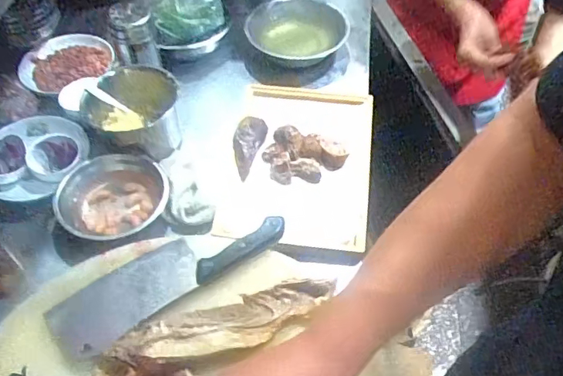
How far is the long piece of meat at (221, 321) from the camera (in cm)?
51.8
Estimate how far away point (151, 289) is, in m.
0.556
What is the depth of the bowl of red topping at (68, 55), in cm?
97.0
